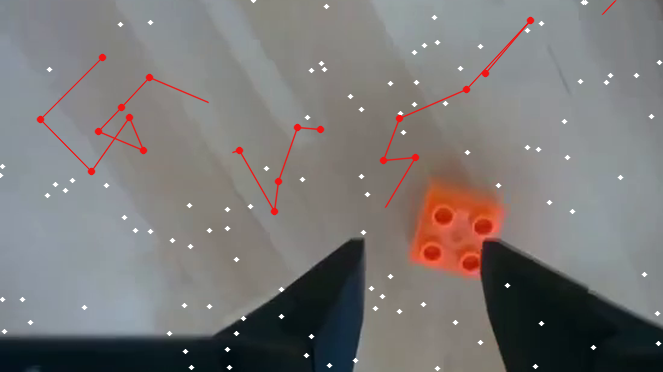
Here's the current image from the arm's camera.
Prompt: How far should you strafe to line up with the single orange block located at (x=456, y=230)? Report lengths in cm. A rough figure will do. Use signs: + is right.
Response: 2

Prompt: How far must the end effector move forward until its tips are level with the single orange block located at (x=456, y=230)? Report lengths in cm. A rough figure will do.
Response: 5

